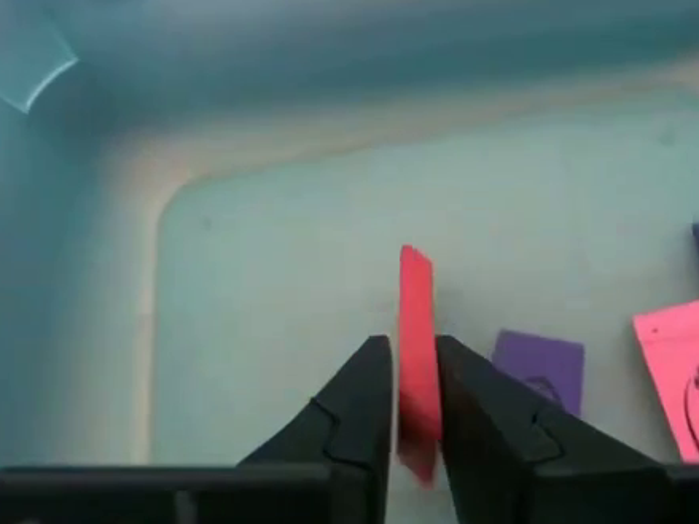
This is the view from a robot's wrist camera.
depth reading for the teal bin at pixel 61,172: 14 cm
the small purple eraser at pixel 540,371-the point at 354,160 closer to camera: the small purple eraser at pixel 540,371
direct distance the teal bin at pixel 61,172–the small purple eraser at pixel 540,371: 13 cm
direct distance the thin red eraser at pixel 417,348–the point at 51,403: 9 cm
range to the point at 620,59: 14 cm
